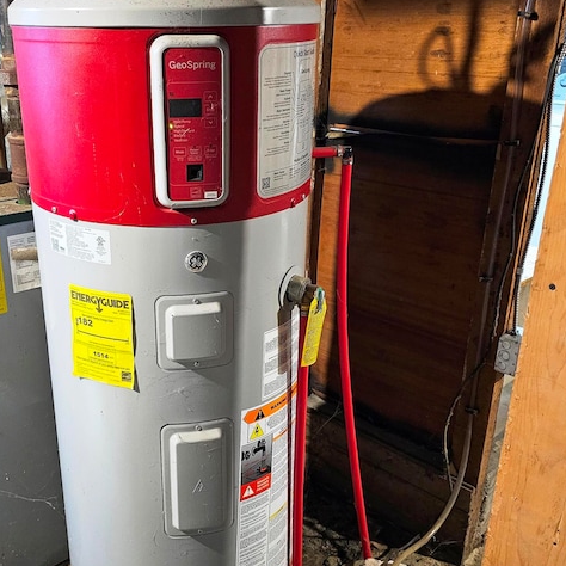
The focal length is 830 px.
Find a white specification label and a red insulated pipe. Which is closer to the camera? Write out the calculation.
White specification label: at (262, 512), depth ≈ 190.2 cm
Red insulated pipe: at (343, 351), depth ≈ 216.4 cm
Depths: 190.2 < 216.4
Closer to the camera: white specification label
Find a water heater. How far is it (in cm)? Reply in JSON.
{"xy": [171, 318], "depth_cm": 164.2}
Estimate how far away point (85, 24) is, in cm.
148.5
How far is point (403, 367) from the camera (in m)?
2.739
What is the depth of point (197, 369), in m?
1.695
